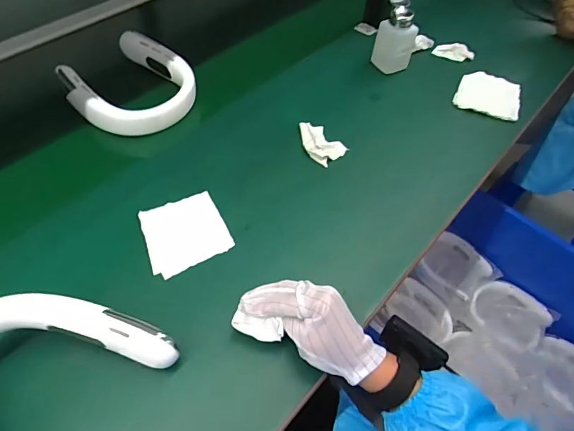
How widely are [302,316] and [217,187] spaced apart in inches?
9.60

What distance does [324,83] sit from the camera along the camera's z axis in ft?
2.373

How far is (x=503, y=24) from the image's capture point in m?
0.866

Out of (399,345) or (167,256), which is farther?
(167,256)

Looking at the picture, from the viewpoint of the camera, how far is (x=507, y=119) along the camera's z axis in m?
0.665

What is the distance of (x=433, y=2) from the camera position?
2.915 ft

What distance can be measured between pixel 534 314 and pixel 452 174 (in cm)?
69.8

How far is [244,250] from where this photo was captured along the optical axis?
506mm

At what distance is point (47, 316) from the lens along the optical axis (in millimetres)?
386

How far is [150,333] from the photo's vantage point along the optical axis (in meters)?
0.398

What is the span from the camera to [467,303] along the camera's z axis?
1.076 meters

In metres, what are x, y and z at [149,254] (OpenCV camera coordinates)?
(-0.171, 0.048, 0.499)

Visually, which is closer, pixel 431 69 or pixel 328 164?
pixel 328 164

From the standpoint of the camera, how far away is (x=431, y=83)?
0.726 meters

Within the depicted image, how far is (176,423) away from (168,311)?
0.116 m

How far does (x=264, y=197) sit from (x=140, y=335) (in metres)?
0.243

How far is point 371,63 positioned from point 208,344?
0.587 meters

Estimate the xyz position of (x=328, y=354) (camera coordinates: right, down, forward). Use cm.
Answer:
(4.0, 13.2, 38.3)

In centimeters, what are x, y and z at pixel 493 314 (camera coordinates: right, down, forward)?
(57.1, 27.2, 111.3)

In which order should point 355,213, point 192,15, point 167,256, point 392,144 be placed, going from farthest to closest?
point 192,15 → point 392,144 → point 355,213 → point 167,256

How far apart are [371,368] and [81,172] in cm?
45.9

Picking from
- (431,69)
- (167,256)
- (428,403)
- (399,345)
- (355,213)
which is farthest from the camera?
(431,69)

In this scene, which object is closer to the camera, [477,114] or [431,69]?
[477,114]
